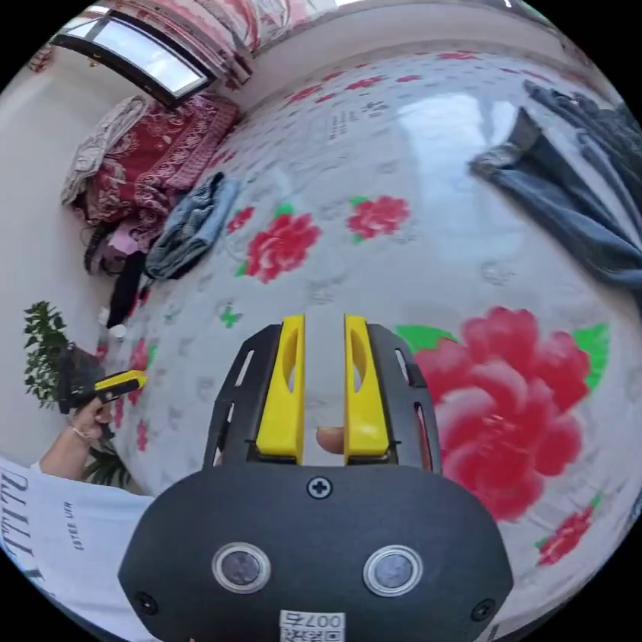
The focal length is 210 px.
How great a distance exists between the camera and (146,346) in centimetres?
45.8

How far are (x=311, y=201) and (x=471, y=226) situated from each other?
9.54 inches

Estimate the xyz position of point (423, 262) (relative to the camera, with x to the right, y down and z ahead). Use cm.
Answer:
(10.7, -6.1, 20.6)

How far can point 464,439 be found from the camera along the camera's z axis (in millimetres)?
138

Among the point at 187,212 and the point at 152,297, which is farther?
the point at 152,297

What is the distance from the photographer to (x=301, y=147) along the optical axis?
426 mm

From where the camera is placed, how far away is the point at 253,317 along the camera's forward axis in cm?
29.4

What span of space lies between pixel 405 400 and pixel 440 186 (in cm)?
28.0

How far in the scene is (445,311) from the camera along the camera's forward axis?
181mm

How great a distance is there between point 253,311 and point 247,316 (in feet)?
0.04

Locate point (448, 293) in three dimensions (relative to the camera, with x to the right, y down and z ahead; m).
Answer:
(0.122, -0.026, 0.184)

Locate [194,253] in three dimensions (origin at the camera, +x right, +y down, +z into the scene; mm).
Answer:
(-290, -156, 428)

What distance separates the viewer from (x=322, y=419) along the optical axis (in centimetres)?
20.4

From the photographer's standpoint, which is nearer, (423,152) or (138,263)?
(423,152)

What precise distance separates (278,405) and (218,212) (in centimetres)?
51.7

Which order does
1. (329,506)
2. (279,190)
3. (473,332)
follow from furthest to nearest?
(279,190) → (473,332) → (329,506)

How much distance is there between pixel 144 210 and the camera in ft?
2.21

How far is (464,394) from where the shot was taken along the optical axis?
15.1 cm

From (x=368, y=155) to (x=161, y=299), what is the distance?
0.61 metres

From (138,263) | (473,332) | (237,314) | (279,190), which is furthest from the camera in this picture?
(138,263)

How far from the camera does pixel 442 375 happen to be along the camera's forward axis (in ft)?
0.54

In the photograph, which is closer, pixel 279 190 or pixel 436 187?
pixel 436 187
